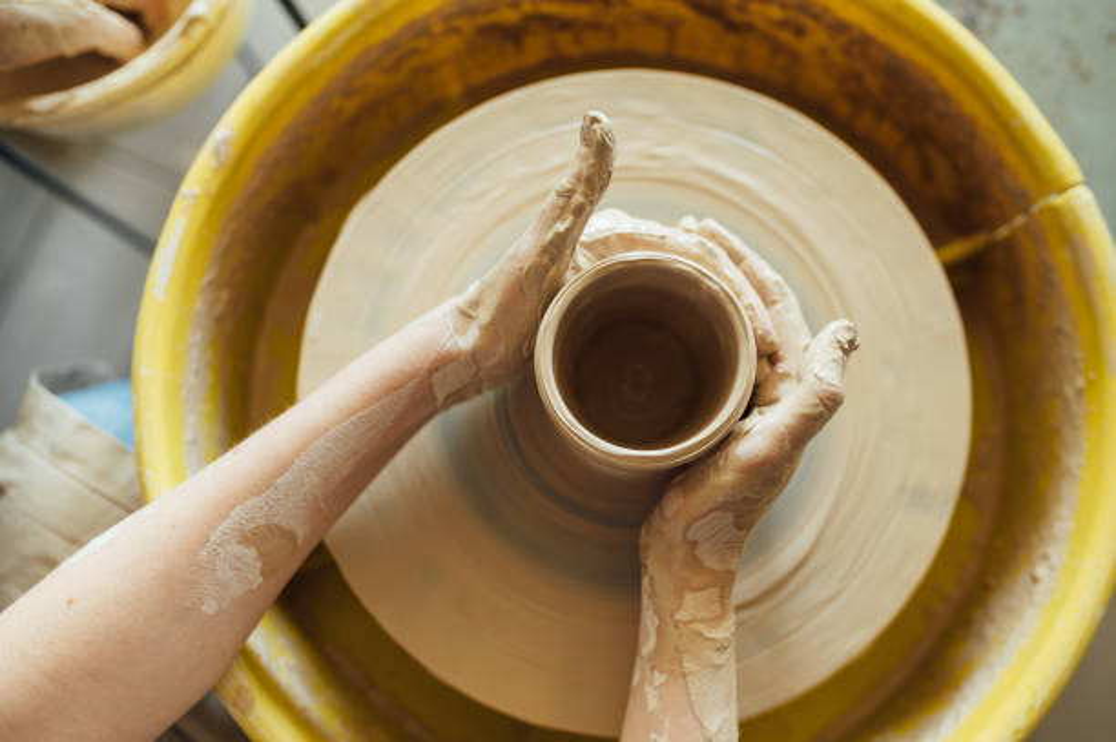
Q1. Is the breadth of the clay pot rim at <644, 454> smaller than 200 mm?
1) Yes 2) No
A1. 1)

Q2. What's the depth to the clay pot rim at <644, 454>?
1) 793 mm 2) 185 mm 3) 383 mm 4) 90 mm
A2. 3)

